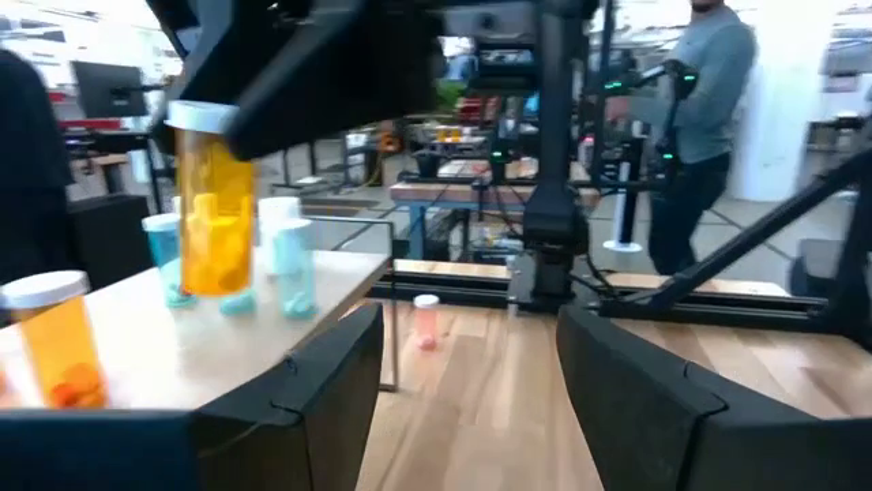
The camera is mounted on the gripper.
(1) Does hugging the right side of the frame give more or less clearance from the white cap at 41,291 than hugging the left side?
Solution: more
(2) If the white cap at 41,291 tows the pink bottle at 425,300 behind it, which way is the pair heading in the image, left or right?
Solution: left
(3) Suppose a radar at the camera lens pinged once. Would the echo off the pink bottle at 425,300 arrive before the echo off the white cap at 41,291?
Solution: no
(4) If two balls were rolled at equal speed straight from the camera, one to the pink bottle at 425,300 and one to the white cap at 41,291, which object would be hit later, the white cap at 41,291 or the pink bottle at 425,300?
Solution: the pink bottle
